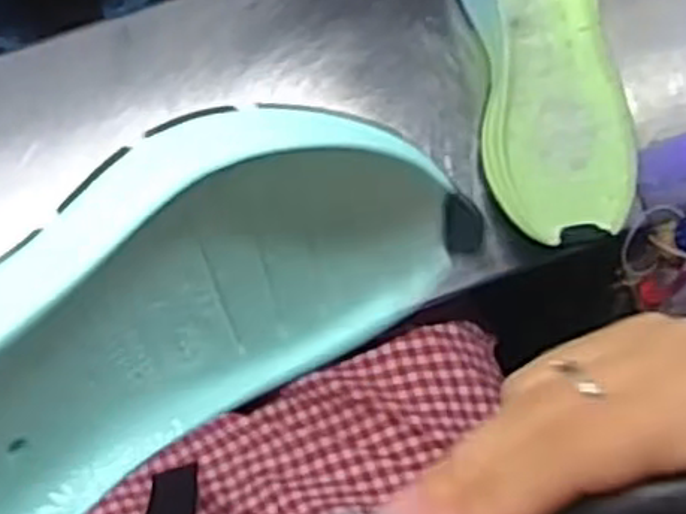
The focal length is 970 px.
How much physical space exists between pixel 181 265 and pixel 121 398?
0.039 metres

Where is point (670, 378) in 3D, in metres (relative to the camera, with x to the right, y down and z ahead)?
(0.074, 0.028, 0.225)

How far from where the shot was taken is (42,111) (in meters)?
0.580

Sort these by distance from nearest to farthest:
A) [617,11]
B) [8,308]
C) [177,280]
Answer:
[8,308] < [177,280] < [617,11]

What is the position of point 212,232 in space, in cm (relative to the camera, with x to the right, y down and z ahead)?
(-3.4, -0.6, 25.0)

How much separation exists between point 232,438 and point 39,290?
42.1 centimetres

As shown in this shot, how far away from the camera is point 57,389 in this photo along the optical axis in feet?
0.773

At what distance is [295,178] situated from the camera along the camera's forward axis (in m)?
0.255

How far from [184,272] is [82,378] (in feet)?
0.125

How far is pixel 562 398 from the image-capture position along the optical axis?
0.774ft

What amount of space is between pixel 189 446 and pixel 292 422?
74 mm

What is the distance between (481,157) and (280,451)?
22.6cm

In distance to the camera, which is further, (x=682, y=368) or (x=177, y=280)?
(x=177, y=280)

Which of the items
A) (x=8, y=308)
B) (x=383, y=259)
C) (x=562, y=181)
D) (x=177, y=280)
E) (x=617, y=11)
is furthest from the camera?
(x=617, y=11)

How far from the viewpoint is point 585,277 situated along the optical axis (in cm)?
72.0

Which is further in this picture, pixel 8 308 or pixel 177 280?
pixel 177 280

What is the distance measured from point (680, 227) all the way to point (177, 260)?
43.6 centimetres

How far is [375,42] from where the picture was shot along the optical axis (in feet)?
2.058

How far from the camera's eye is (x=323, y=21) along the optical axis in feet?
2.054

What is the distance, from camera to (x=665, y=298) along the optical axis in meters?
0.679

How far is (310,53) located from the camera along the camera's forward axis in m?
0.622

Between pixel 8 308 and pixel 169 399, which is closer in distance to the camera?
pixel 8 308

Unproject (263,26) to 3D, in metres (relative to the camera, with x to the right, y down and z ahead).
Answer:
(-0.051, -0.146, 0.621)
